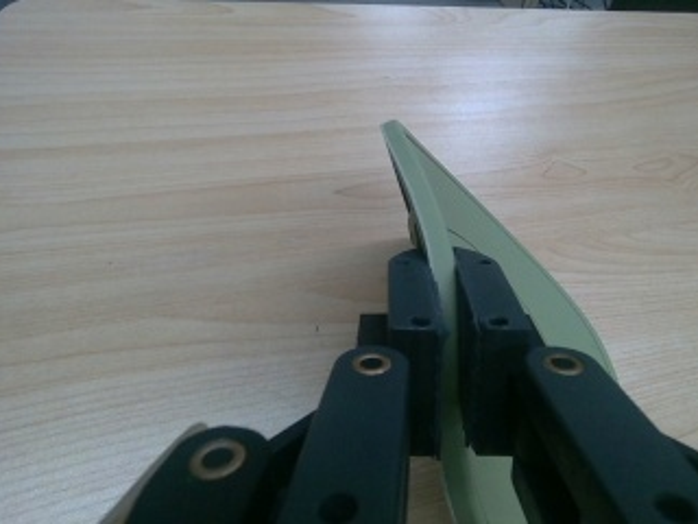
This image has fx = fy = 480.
range to point (27, 245) (cm) = 20.8
point (581, 282) ↔ point (27, 245) distance (cm) = 25.1
point (581, 282) distance from lens (cm) = 22.9
point (542, 138) z distance from camera (cm) = 29.1
point (249, 221) depth from viewpoint (cm) = 22.7
Distance (point (123, 75), point (542, 138)) (cm) = 24.9
point (27, 175) z-depth (cm) = 22.8
dist point (592, 46) to point (249, 221) (cm) = 32.2
